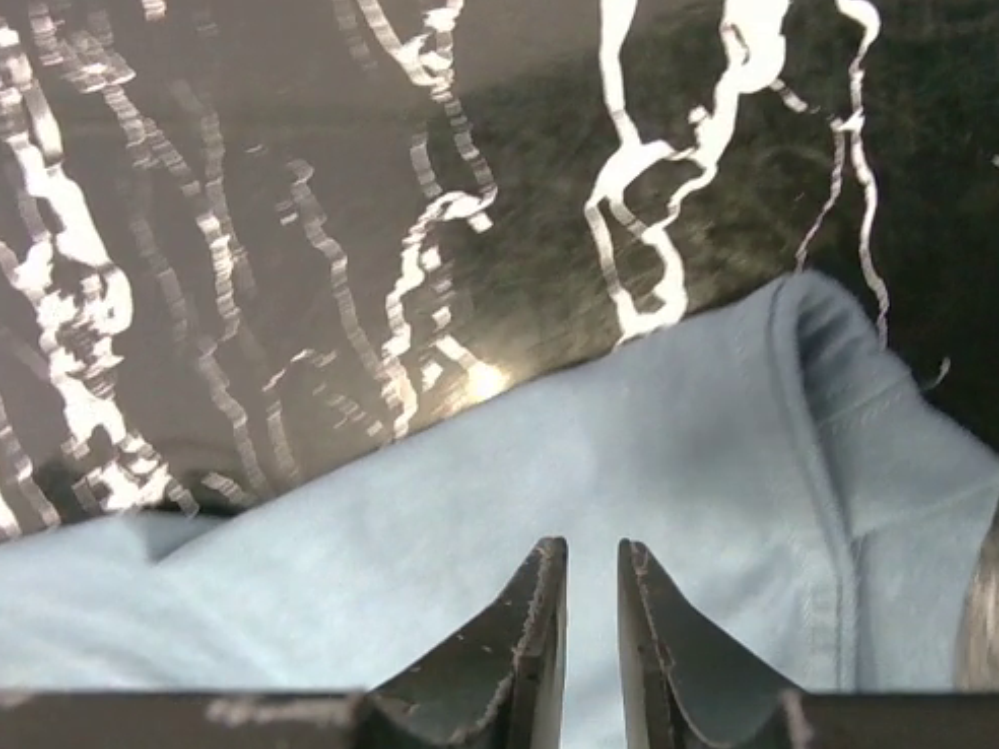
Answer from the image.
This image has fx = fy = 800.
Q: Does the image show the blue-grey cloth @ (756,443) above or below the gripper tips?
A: Above
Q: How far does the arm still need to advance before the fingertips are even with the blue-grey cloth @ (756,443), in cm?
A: 2.7 cm
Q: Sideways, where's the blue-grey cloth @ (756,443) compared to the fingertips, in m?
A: Right 0.035 m
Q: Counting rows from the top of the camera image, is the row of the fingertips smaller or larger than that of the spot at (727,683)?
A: Smaller
